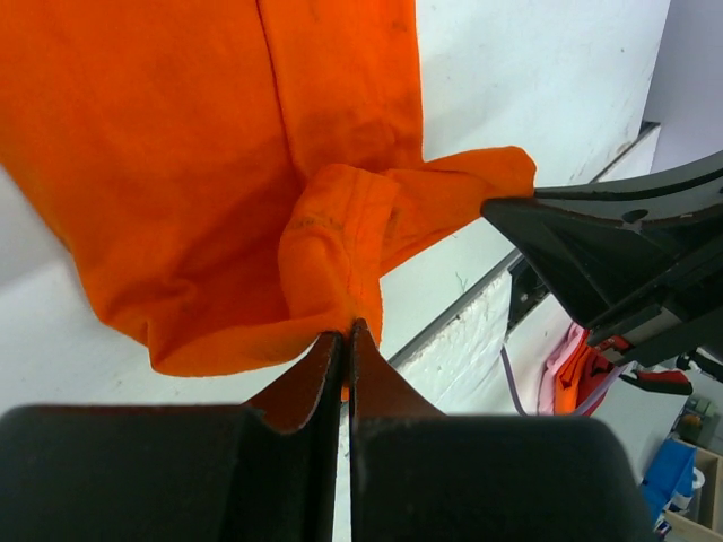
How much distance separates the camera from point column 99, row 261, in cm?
17.4 centimetres
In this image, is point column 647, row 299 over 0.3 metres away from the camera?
no
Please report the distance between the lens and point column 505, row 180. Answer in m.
0.215 metres
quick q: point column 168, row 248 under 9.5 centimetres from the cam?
no
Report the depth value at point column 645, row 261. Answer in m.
0.181 metres
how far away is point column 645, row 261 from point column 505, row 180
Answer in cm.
7.2 centimetres
